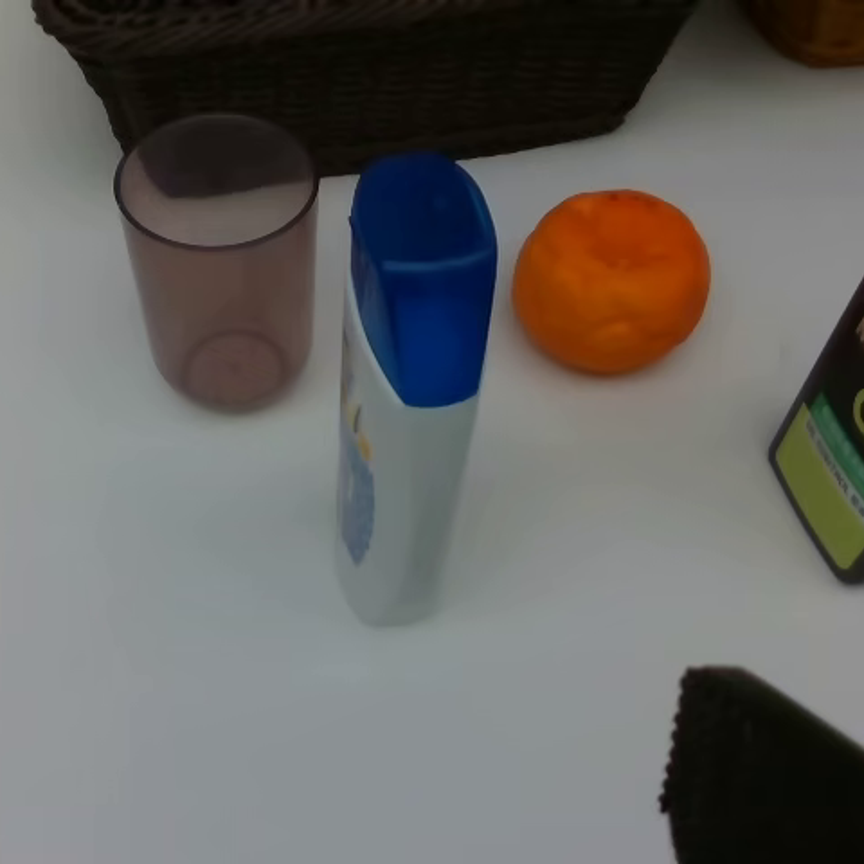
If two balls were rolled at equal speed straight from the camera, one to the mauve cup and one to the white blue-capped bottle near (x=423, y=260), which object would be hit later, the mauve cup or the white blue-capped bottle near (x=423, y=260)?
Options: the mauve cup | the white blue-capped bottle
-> the mauve cup
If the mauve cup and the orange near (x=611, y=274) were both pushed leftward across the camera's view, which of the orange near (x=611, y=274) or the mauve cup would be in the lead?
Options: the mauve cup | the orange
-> the mauve cup
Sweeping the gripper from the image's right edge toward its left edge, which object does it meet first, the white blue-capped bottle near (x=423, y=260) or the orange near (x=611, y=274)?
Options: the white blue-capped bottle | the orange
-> the orange
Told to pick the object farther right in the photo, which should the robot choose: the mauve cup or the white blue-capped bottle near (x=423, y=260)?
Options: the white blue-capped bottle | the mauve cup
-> the white blue-capped bottle
